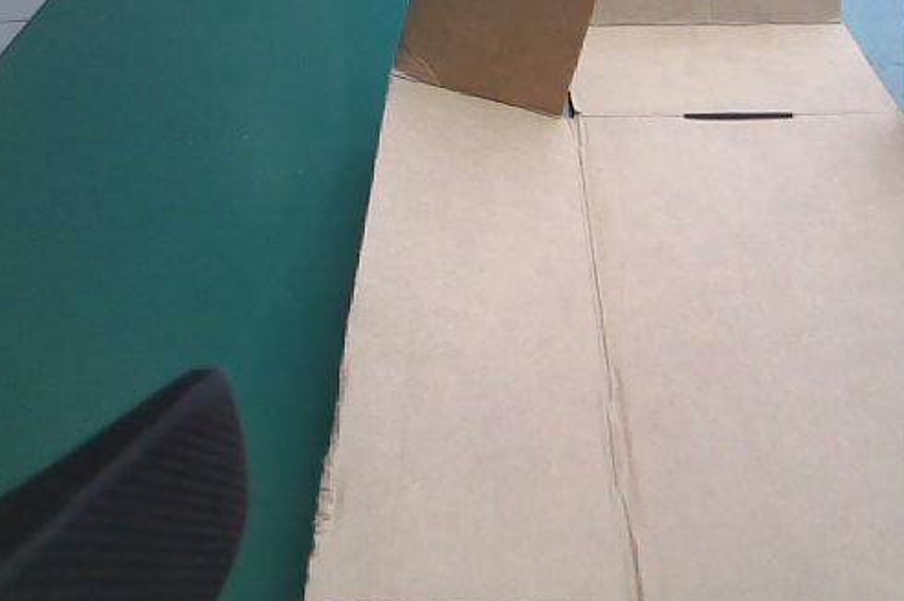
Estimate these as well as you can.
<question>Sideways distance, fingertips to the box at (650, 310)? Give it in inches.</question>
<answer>Right 1.4 inches.</answer>
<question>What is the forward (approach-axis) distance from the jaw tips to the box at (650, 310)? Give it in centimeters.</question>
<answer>23.1 centimeters.</answer>
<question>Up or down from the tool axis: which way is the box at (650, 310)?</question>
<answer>Down.</answer>
